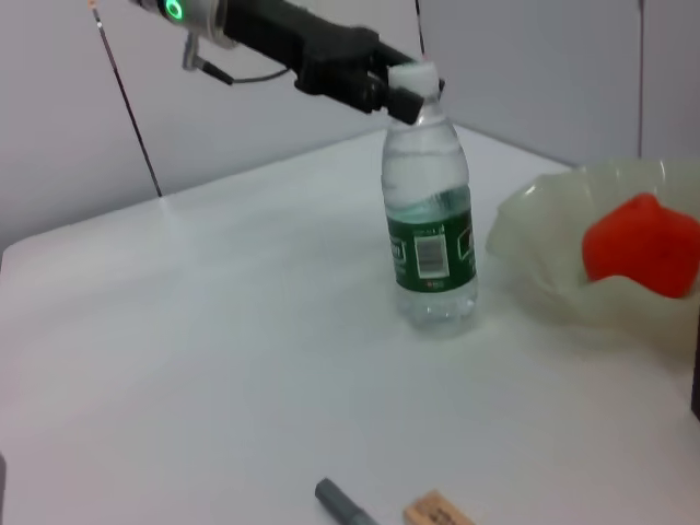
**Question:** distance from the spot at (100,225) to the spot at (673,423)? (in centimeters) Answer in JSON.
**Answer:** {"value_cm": 67.1}

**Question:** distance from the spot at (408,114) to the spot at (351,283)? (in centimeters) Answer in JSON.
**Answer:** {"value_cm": 19.2}

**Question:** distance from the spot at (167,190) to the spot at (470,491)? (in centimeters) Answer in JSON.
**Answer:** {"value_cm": 64.2}

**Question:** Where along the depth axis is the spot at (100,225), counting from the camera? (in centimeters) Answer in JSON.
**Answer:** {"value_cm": 81.2}

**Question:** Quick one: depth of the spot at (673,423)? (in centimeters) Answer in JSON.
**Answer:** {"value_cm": 37.5}

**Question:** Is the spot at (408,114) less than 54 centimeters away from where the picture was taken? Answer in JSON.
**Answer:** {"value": true}

